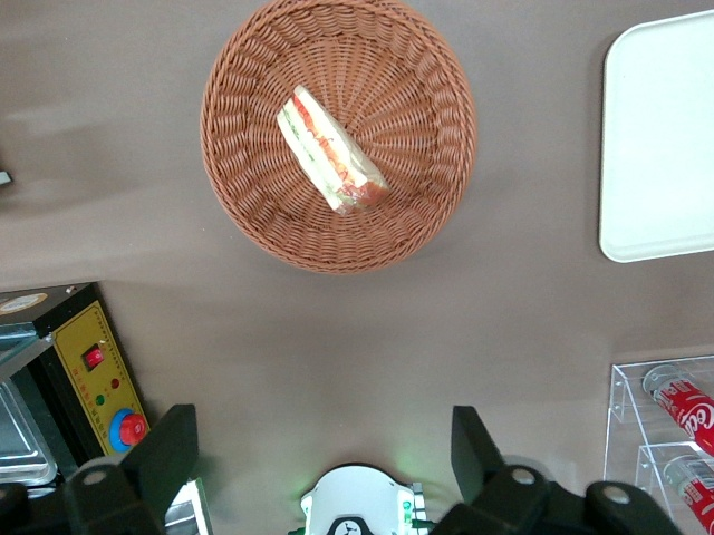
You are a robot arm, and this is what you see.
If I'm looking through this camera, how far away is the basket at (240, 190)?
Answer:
approximately 50.3 centimeters
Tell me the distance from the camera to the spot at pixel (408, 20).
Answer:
approximately 41.2 centimeters
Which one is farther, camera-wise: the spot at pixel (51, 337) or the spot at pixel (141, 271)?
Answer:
the spot at pixel (141, 271)
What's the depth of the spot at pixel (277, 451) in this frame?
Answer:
approximately 69.9 centimeters
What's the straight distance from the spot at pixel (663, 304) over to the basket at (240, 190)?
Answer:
approximately 56.3 centimeters
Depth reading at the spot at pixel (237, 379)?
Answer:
approximately 64.8 centimeters
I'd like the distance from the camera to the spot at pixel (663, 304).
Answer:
approximately 57.0 centimeters
